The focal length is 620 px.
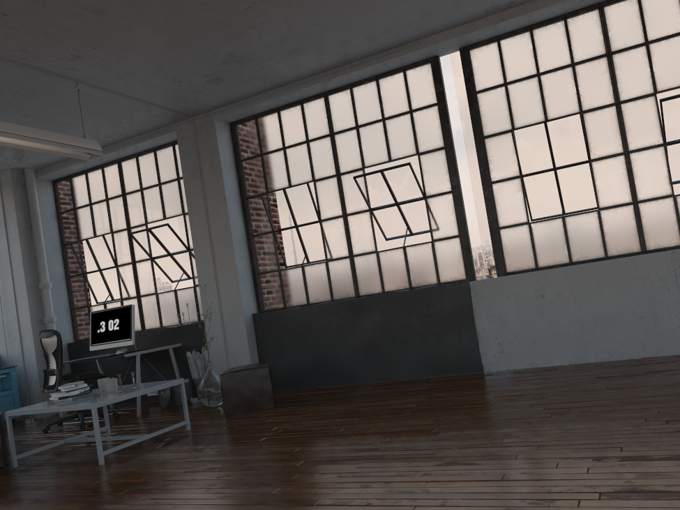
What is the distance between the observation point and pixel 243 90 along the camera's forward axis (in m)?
6.62

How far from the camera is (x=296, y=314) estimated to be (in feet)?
22.4

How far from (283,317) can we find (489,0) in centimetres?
377

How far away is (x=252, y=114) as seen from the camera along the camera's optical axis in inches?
283

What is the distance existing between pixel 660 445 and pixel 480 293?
3.13 m

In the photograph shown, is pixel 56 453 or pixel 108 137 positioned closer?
pixel 56 453

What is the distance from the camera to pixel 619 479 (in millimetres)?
2524

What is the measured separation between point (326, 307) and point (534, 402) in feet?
9.41

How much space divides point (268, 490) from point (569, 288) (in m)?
3.61

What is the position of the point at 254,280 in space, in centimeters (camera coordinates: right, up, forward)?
(-100, -29, 721)

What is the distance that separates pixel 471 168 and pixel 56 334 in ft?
93.0

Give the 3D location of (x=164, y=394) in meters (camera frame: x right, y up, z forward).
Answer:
(-1.98, -1.57, 6.91)

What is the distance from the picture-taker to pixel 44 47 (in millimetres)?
4985

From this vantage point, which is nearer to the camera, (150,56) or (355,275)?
(150,56)

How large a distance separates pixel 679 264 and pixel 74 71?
5.49 meters

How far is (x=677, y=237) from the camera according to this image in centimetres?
538

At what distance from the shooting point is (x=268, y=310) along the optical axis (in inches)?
280

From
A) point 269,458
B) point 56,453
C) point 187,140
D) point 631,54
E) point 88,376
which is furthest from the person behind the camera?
point 187,140

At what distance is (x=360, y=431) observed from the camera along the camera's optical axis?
4.17m

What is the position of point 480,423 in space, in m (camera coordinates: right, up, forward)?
(0.89, -1.06, 3.87)

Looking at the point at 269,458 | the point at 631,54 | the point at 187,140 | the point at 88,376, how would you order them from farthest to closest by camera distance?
the point at 187,140 > the point at 88,376 > the point at 631,54 > the point at 269,458

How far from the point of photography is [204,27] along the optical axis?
5.08 metres

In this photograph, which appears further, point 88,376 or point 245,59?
point 88,376
